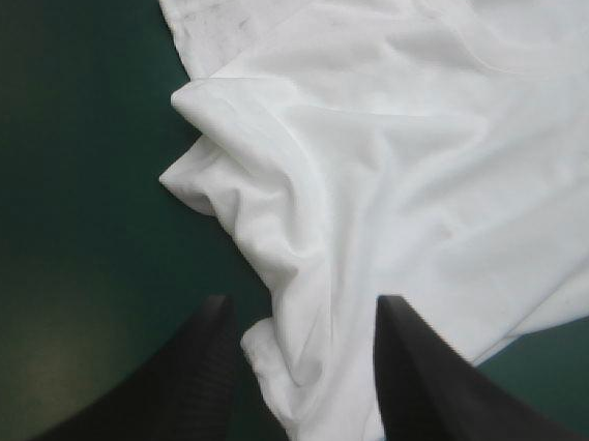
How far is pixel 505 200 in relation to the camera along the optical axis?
0.331m

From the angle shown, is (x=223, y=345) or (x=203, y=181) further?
(x=203, y=181)

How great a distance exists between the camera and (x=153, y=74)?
33.5cm

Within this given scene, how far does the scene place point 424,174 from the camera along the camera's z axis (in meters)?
0.331

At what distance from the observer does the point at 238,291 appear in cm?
31.7

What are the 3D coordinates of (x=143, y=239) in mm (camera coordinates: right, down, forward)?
(-93, 12, 319)

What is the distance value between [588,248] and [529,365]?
0.084 m

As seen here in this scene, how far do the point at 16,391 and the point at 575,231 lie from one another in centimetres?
35.2

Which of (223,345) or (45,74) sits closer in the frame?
(223,345)

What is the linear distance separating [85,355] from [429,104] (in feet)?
0.872

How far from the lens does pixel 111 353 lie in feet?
1.013

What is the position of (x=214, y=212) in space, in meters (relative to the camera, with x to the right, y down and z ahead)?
(-0.050, -0.005, 0.323)

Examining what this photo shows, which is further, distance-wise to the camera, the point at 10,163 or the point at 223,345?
the point at 10,163

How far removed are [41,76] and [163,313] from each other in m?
0.172

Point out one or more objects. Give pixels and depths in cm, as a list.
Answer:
- T-shirt (391, 172): 33.1 cm

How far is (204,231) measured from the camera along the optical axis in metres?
0.322

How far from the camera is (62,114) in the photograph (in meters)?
0.329

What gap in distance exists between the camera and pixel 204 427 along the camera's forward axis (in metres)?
0.092
